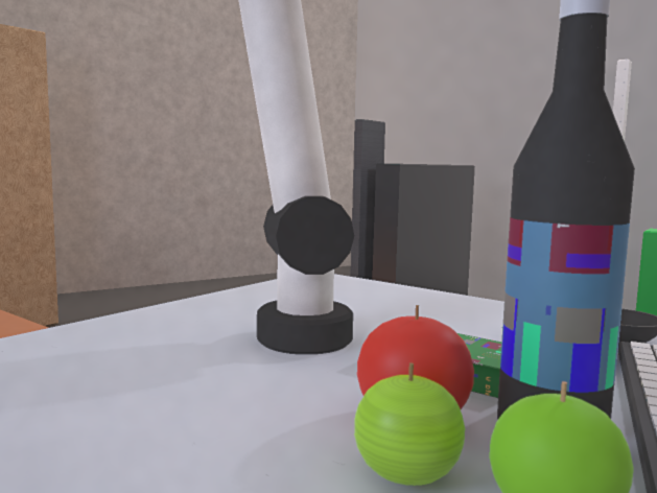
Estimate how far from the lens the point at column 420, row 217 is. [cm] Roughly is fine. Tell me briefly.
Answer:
Maybe 199 cm.
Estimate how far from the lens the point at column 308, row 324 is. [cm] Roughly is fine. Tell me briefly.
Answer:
Maybe 56 cm.
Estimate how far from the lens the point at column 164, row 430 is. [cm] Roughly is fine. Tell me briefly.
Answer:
Maybe 40 cm.
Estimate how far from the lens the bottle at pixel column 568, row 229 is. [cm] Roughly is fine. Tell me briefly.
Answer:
Maybe 37 cm.
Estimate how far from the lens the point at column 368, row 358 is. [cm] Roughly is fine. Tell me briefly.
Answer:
Maybe 40 cm.
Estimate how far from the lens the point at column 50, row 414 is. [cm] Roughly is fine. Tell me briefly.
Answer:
Maybe 42 cm.
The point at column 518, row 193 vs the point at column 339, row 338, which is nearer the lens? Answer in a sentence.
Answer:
The point at column 518, row 193 is closest.
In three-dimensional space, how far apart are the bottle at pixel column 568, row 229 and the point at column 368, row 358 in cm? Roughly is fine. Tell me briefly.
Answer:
16 cm or so.
